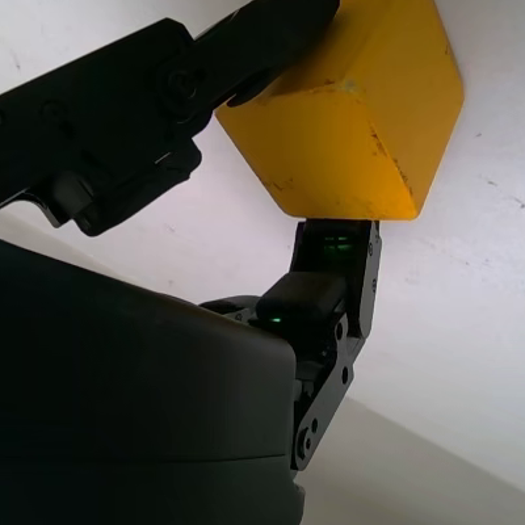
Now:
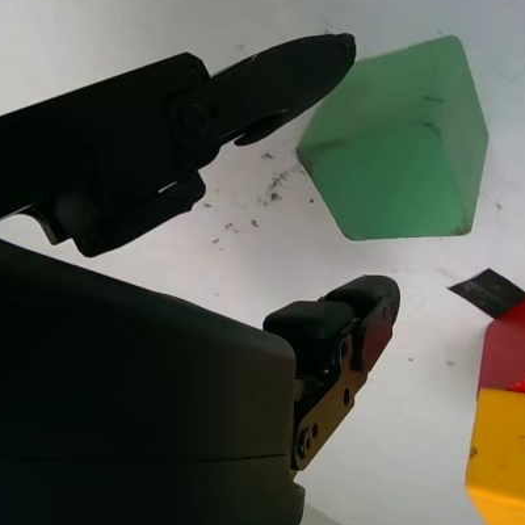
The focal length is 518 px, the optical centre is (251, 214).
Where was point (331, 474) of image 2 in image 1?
[463, 414]
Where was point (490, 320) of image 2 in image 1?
out of view
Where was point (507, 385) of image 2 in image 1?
out of view
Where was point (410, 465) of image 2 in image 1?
out of view
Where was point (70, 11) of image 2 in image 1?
out of view
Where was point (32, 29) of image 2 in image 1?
out of view
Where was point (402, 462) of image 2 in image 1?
out of view
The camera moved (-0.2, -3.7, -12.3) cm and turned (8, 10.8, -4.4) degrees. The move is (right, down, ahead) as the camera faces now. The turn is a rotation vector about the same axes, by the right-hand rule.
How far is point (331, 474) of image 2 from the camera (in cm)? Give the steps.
Same point in image 1: (463, 414)
Lens distortion: small
Without the rotation = (463, 414) rotated by (-8, -10.8, 4.4) degrees = (348, 501)
Disparity in y = 501 - 474 = 27 px
Pixels from centre = 501 - 214 = 287 px
Depth = (focal length · move down - pixels from centre · move ahead) / disparity = (518 · (-3.7) - 287 · (-12.3)) / 27 = (-1916.6 - (-3530.1)) / 27 = 1613.5 / 27 = 59.8 cm
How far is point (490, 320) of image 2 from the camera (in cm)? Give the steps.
Same point in image 1: out of view, so can't triangulate
Estimated depth ≈ 28.0 cm
